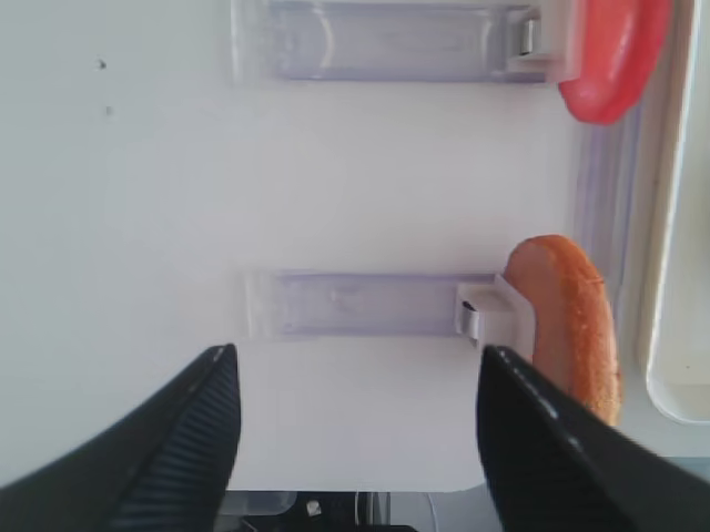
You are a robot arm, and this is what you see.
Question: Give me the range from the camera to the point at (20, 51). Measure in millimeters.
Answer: Looks like 254 mm.

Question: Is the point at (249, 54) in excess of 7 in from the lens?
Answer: yes

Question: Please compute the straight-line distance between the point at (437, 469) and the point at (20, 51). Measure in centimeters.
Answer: 29.7 cm or so.

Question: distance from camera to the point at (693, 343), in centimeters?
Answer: The depth is 29.2 cm.

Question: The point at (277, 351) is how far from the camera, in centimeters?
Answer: Roughly 28.7 cm from the viewpoint.

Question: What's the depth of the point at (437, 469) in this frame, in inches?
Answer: Roughly 11.9 in.

